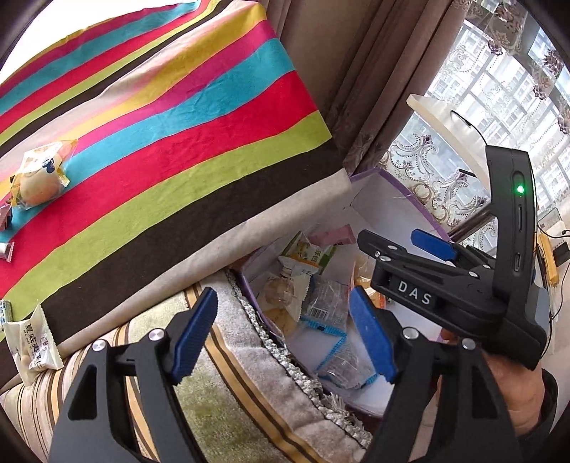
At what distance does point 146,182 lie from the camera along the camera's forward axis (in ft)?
0.61

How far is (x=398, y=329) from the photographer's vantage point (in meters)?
0.07

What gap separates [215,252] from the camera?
6.82 inches

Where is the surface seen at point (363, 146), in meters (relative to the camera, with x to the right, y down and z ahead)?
(0.284, -0.315, 0.709)

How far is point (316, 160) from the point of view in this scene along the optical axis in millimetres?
259

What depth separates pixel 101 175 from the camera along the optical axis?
0.573 feet

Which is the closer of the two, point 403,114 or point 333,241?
point 333,241

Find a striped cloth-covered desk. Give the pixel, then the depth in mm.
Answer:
[178, 124], 235 mm

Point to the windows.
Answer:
(499, 88)

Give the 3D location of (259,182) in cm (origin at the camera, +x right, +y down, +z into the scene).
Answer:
(-2.6, -5.3, 22.0)

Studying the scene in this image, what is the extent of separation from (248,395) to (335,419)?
61 mm

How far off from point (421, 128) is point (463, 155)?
2.417 ft

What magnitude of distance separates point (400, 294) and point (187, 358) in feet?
0.37

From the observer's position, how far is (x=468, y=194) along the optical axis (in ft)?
2.44

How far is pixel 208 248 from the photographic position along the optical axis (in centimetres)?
17.3

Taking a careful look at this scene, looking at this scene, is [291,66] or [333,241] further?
[333,241]

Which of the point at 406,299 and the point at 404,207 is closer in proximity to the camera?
the point at 406,299

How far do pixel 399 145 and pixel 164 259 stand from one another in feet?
3.65

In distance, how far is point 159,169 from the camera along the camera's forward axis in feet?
0.65
